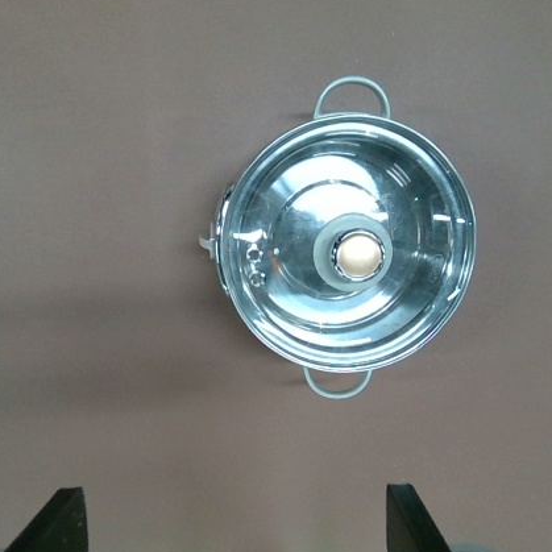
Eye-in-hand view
Question: Is the lidded pot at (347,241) still farther away than 100 millimeters along the line the tool tip is pointing?
Answer: Yes.

Question: What would it take, sideways and vertically, for the arm to point at the lidded pot? Answer in millimeters. Answer in a sentence.
Answer: Depth aside, aligning with the lidded pot needs a move of 77 millimeters to the right and 85 millimeters up.

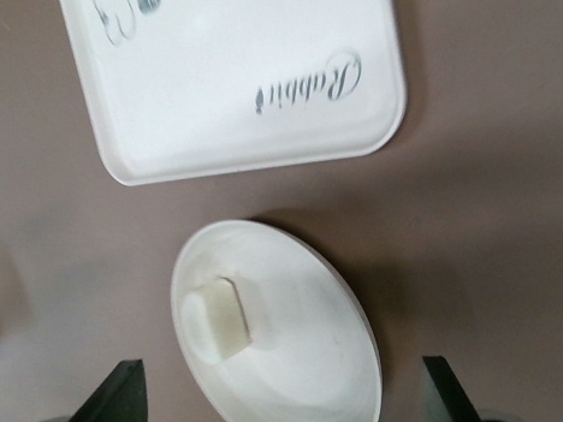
Question: Is the plate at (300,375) still farther away than 100 millimeters along the line the tool tip is pointing?
Answer: Yes.

Question: What would it take, sideways and vertically, for the arm to point at the plate? Answer in millimeters. Answer in a sentence.
Answer: Depth aside, aligning with the plate needs a move of 1 millimeter to the right and 104 millimeters down.

